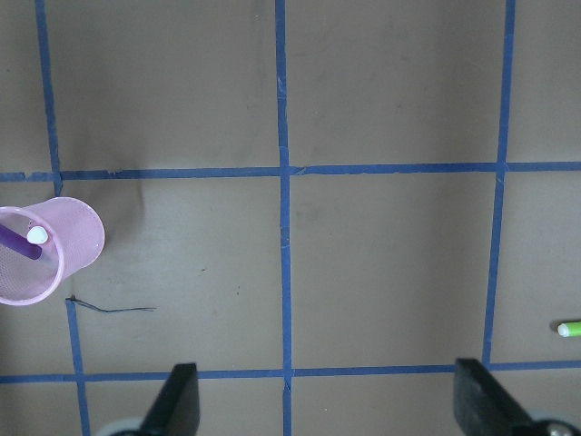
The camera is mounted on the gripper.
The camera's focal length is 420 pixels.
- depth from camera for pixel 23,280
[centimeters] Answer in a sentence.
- In this image, the depth of pixel 23,280 is roughly 41.7 centimeters.
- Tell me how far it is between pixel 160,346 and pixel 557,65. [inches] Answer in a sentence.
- The straight-line distance between pixel 160,346 and pixel 557,65 is 21.1 inches.
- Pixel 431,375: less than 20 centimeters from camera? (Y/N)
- N.
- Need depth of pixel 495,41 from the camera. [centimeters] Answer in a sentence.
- From where the picture was taken, pixel 495,41 is about 43.7 centimeters away.
